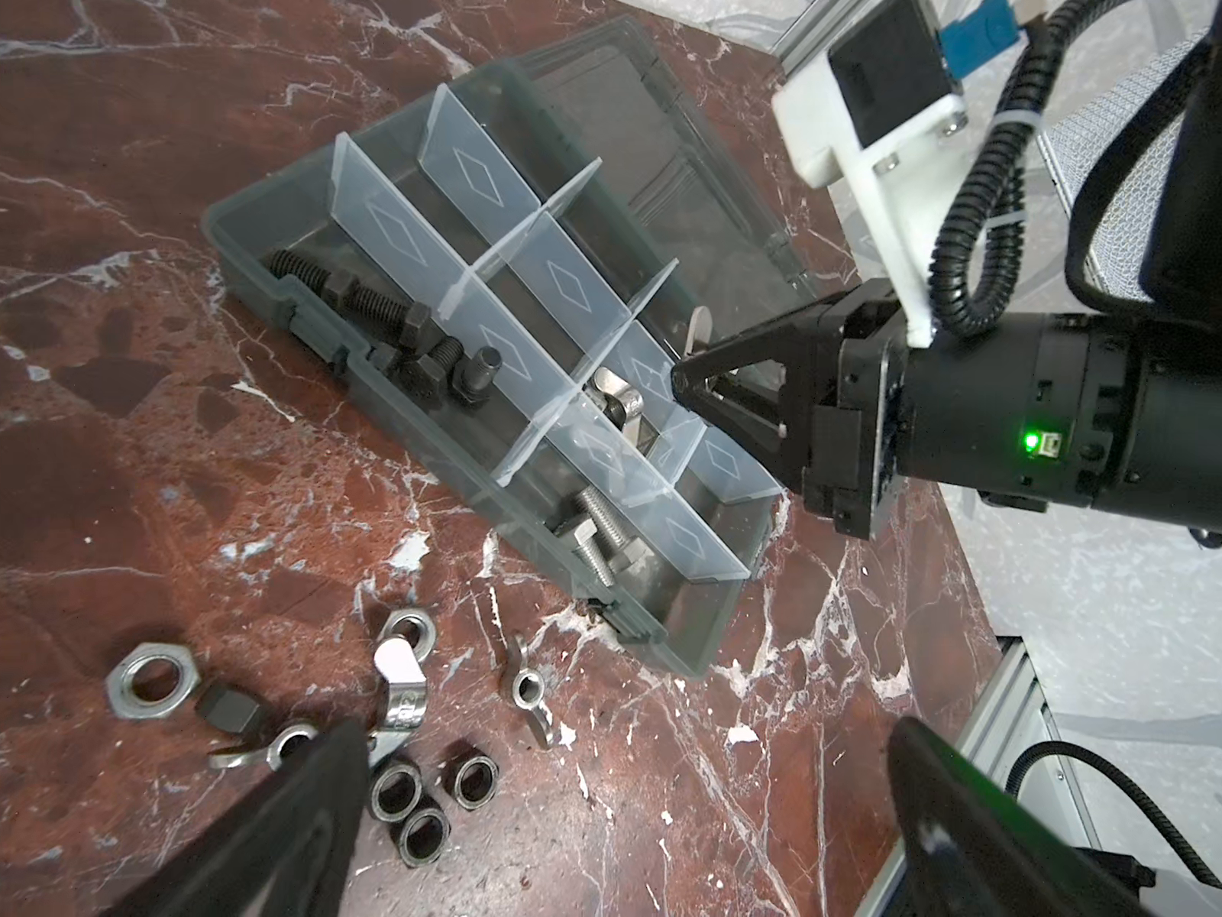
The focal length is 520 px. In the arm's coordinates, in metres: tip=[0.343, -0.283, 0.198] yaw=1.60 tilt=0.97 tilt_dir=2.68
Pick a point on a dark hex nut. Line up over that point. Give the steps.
Dark hex nut: pixel (231, 708)
Where the gripper would land: (406, 700)
Error right in the picture ~ -0.061 m
Error up in the picture ~ 0.000 m
Picture right, in the arm's axes = (cos(yaw), sin(yaw)) = (cos(1.60), sin(1.60)) = (-0.029, 1.000)
Picture up, in the arm's axes = (-sin(yaw), cos(yaw)) = (-1.000, -0.029)
Move = error right * picture right + error up * picture up = -0.061 * (-0.029, 1.000) + 0.000 * (-1.000, -0.029) = (0.002, -0.061) m
Target = tip + move = (0.343, -0.283) + (0.002, -0.061) = (0.345, -0.344) m
Length of the move = sqrt(0.002**2 + (-0.061)**2) = 0.061 m
Lined up already (within 0.02 m)? 0.061 >= 0.02, so no
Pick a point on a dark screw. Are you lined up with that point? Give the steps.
Dark screw: pixel (476, 371)
Where the gripper would land: (406, 700)
Error right in the picture ~ 0.010 m
Error up in the picture ~ 0.146 m
Picture right, in the arm's axes = (cos(yaw), sin(yaw)) = (cos(1.60), sin(1.60)) = (-0.029, 1.000)
Picture up, in the arm's axes = (-sin(yaw), cos(yaw)) = (-1.000, -0.029)
Move = error right * picture right + error up * picture up = 0.010 * (-0.029, 1.000) + 0.146 * (-1.000, -0.029) = (-0.146, 0.006) m
Target = tip + move = (0.343, -0.283) + (-0.146, 0.006) = (0.197, -0.277) m
Length of the move = sqrt((-0.146)**2 + 0.006**2) = 0.146 m
Lined up (within 0.02 m)? 0.146 >= 0.02, so no
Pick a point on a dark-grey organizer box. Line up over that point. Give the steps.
Dark-grey organizer box: pixel (557, 125)
Where the gripper would land: (406, 700)
Error right in the picture ~ 0.037 m
Error up in the picture ~ 0.301 m
Picture right, in the arm's axes = (cos(yaw), sin(yaw)) = (cos(1.60), sin(1.60)) = (-0.029, 1.000)
Picture up, in the arm's axes = (-sin(yaw), cos(yaw)) = (-1.000, -0.029)
Move = error right * picture right + error up * picture up = 0.037 * (-0.029, 1.000) + 0.301 * (-1.000, -0.029) = (-0.302, 0.028) m
Target = tip + move = (0.343, -0.283) + (-0.302, 0.028) = (0.041, -0.255) m
Length of the move = sqrt((-0.302)**2 + 0.028**2) = 0.303 m
Lined up already (within 0.02 m)? 0.303 >= 0.02, so no
